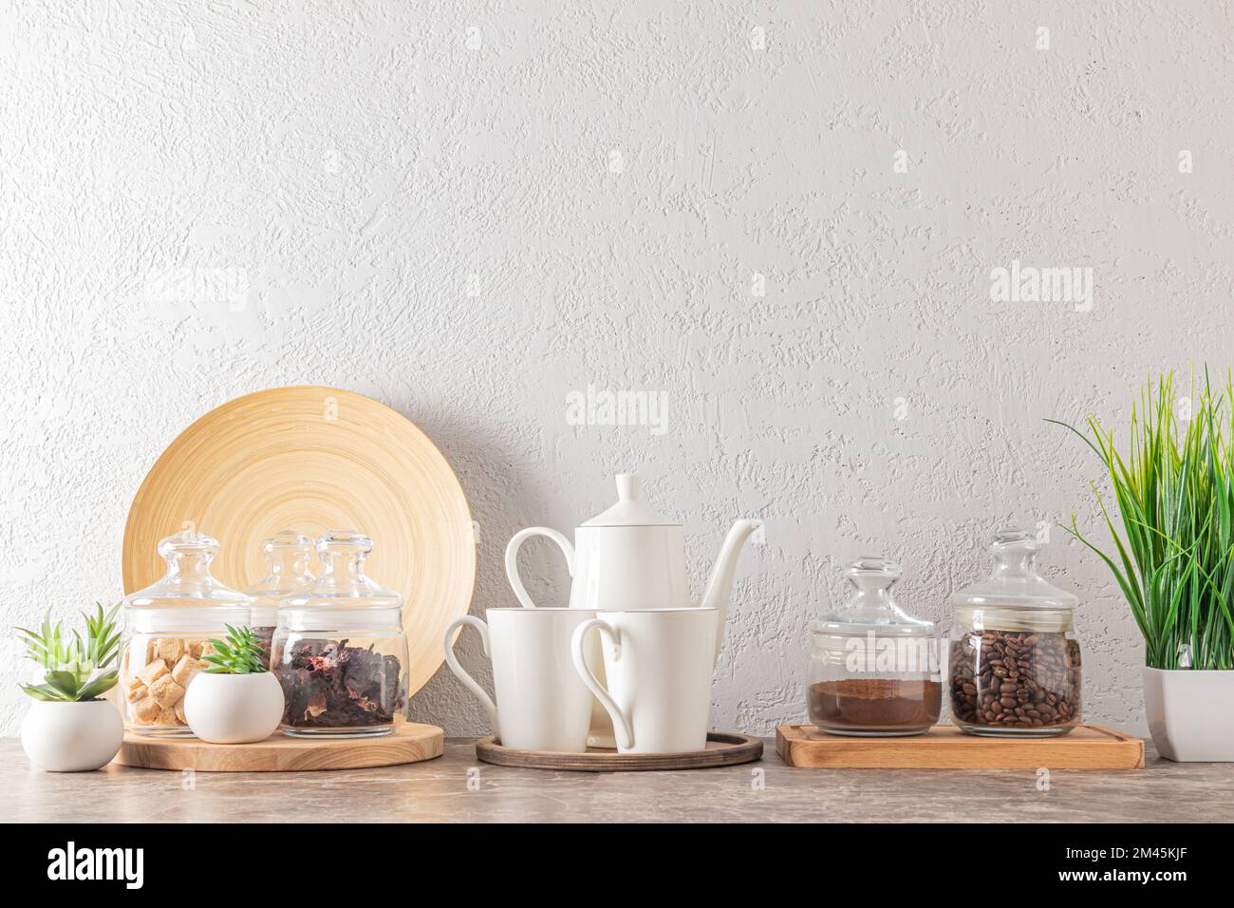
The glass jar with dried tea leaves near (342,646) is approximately 10 cm in width.
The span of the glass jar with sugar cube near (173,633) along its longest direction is 16 cm.
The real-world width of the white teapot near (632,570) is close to 21 cm.
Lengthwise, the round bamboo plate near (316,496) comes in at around 28 cm.
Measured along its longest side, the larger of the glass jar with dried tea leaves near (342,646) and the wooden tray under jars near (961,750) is the wooden tray under jars.
